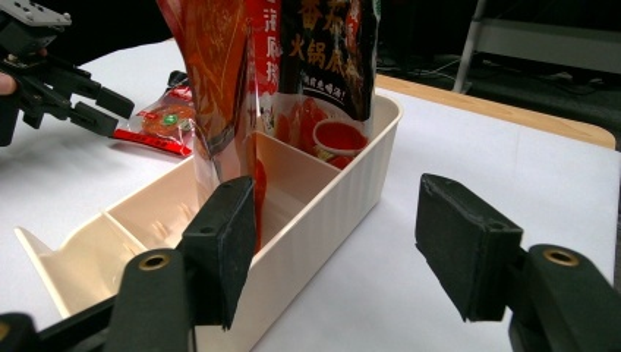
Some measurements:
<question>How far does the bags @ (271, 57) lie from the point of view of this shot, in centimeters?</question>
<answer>26.5 cm</answer>
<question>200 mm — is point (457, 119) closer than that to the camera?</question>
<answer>nope</answer>
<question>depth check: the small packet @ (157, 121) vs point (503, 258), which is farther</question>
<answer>the small packet @ (157, 121)</answer>
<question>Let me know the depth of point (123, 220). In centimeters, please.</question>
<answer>23.9 cm</answer>
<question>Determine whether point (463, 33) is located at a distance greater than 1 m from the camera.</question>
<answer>yep</answer>
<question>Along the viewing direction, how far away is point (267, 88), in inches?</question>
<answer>11.2 in</answer>
